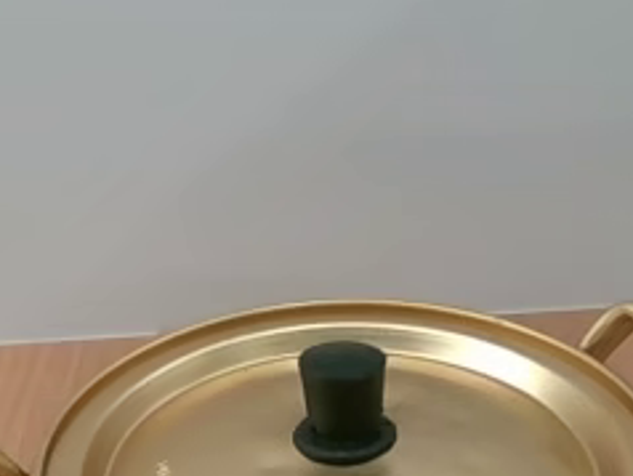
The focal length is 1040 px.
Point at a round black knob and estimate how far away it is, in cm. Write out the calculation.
Position in the image: (347, 432)
Opposite edges: (344, 341), (344, 464)
Apparent span = 464 - 341 = 123 px
Actual span ≈ 3.2 cm
Distance from the camera = focal length × actual span / apparent span = 1040 × 3.2 / 123 = 27.1 cm
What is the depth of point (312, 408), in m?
0.270
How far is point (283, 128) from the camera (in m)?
0.457
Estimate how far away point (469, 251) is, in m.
0.489
